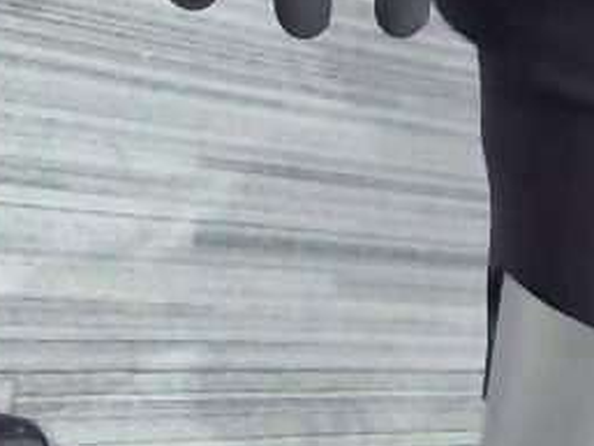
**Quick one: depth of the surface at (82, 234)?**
around 63.5 centimeters

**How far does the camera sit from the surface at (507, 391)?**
around 8.7 centimeters

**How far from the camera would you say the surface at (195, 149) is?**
around 66.5 centimeters

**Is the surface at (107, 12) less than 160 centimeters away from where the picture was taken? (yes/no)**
yes

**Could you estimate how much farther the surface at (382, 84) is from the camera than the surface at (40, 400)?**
around 10.8 centimeters

